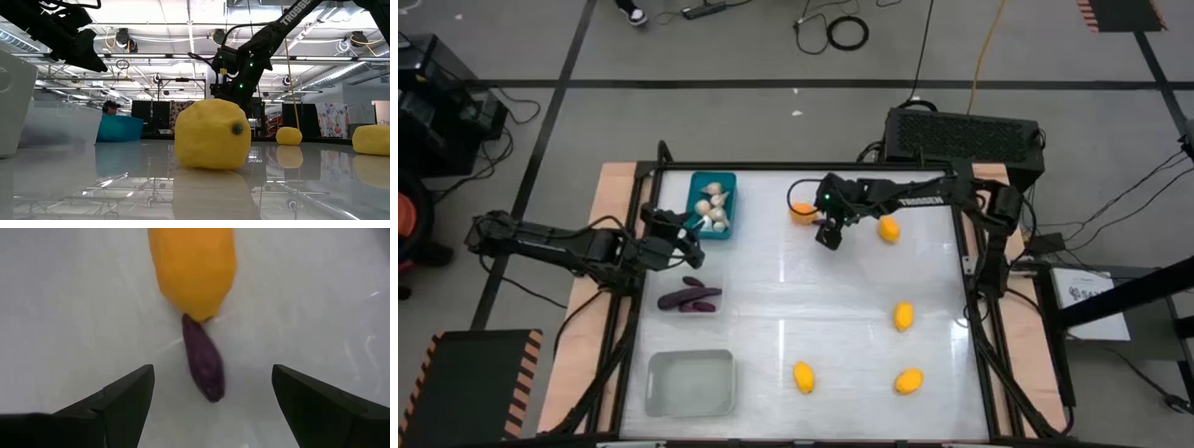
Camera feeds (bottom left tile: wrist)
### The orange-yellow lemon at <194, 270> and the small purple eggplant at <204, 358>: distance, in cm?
The small purple eggplant at <204, 358> lies at a distance from the orange-yellow lemon at <194, 270> of about 5.2 cm.

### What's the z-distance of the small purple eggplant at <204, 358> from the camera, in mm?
From the viewpoint of this photo, the small purple eggplant at <204, 358> is 121 mm away.

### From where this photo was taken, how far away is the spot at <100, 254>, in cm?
Along the camera's viewing axis, the spot at <100, 254> is 14.4 cm out.

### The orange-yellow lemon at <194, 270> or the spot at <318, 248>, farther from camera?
Comparing the orange-yellow lemon at <194, 270> with the spot at <318, 248>, the object at greater depth is the spot at <318, 248>.

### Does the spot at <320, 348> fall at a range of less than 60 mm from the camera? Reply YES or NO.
NO.

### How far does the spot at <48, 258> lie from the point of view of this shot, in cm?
The depth of the spot at <48, 258> is 14.2 cm.

